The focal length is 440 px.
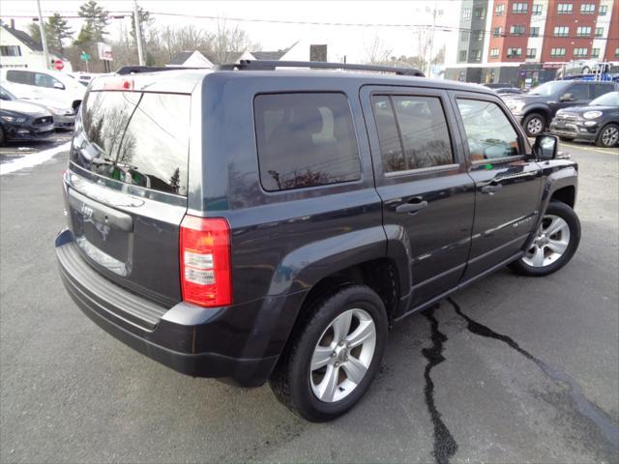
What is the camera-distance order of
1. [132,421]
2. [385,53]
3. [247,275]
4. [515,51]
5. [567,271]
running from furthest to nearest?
[515,51] → [385,53] → [567,271] → [132,421] → [247,275]

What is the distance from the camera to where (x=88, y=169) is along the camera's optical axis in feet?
8.02

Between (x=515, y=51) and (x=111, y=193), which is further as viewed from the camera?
(x=515, y=51)

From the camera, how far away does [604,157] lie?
1145 centimetres

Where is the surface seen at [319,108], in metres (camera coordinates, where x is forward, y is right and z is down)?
(2.25, 0.05, -0.64)

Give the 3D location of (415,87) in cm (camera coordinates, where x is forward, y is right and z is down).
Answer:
(278, 68, -92)

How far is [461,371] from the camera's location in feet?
9.58

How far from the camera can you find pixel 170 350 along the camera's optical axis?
1.98 m

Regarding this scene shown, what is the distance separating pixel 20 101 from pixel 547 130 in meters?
16.5

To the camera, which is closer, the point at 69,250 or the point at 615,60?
the point at 69,250

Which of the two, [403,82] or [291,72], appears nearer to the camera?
[291,72]

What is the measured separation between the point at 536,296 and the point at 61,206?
636 centimetres

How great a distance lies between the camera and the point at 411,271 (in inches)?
107

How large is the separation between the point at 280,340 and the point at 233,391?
0.80 meters

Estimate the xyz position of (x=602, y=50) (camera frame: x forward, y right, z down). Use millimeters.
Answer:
(69062, 46360, -28735)

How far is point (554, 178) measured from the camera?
401 centimetres

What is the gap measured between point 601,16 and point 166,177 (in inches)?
3416

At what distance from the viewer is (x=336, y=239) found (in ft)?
7.21

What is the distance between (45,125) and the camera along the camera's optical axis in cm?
1208

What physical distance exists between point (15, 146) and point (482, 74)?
7438 cm

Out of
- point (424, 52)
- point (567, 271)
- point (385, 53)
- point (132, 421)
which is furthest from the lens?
point (424, 52)

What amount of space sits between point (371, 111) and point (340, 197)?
22.8 inches

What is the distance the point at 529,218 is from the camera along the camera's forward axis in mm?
3865
